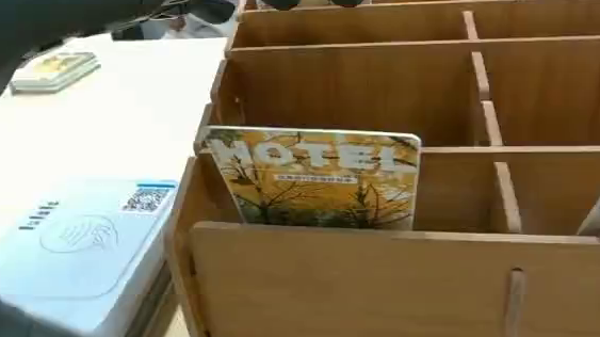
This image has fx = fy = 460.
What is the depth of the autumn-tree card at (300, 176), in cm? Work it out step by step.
True size ≈ 5.2 cm
Edges: (221, 174), (416, 181)
Apparent size = √((416 - 221)² + (181 - 174)²) = 195 px
Distance from the camera = focal length × true size / apparent size = 460 × 5.2 / 195 = 12.3 cm
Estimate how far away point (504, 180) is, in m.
0.129
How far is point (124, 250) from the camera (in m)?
0.190
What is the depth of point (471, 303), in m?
0.126
